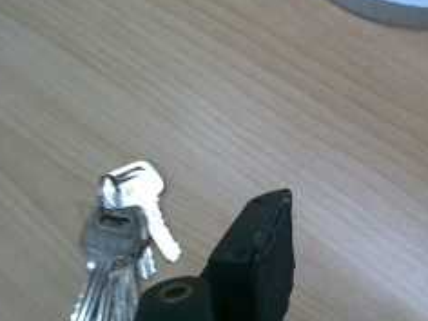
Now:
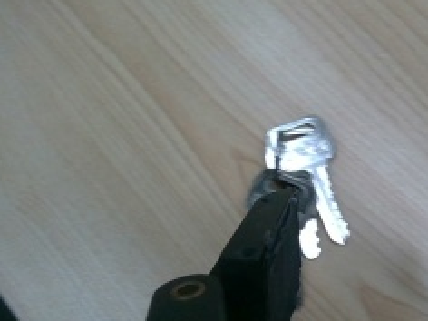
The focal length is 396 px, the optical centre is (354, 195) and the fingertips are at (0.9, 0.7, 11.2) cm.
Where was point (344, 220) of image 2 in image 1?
[175, 241]
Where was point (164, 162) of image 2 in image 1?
[9, 222]
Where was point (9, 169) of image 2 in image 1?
out of view
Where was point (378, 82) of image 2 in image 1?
[200, 125]
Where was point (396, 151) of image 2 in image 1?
[218, 177]
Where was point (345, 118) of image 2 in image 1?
[174, 159]
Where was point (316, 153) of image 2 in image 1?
[147, 190]
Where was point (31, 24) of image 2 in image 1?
out of view
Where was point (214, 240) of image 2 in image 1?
[59, 280]
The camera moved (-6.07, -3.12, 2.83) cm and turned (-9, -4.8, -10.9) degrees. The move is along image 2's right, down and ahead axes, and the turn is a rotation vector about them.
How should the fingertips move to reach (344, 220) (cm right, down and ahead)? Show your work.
Match in image 1: (175, 241)
Lens distortion: small
With the camera's turn undone = (175, 241) rotated by (9, 4.8, 10.9) degrees = (214, 148)
Disparity in x = 214 − 344 = -130 px
Pixels from centre = 214 − 354 = -140 px
Depth = (focal length × move right − pixels from centre × move ahead) / disparity = (396 × (-6.07) − (-140) × 2.83) / (-130) = (-2403.72 − (-396.2)) / (-130) = -2007.52 / (-130) = 15.4 cm
Right of the camera = (x − centre x) × depth / focal length = (344 − 354) × 15.4 / 396 = -0.4 cm
Down from the camera = (y − centre y) × depth / focal length = (220 − 195) × 15.4 / 396 = 1.0 cm
Offset = (right, down, depth) − fingertips = (-0.4, 1.0, 15.4) − (0.9, 0.7, 11.2) = (-1.3, 0.3, 4.2) cm
Between the fingers? no
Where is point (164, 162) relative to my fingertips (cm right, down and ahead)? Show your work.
Match in image 1: (9, 222)
Lens distortion: small
With the camera's turn undone = (9, 222) rotated by (9, 4.8, 10.9) degrees = (66, 101)
Disparity in x = 66 − 164 = -98 px
Pixels from centre = 66 − 354 = -288 px
Depth = (focal length × move right − pixels from centre × move ahead) / disparity = (396 × (-6.07) − (-288) × 2.83) / (-98) = (-2403.72 − (-815.04)) / (-98) = -1588.68 / (-98) = 16.2 cm
Right of the camera = (x − centre x) × depth / focal length = (164 − 354) × 16.2 / 396 = -7.8 cm
Down from the camera = (y − centre y) × depth / focal length = (162 − 195) × 16.2 / 396 = -1.4 cm
Offset = (right, down, depth) − fingertips = (-7.8, -1.4, 16.2) − (0.9, 0.7, 11.2) = (-8.7, -2.1, 5.0) cm
Between the fingers? no
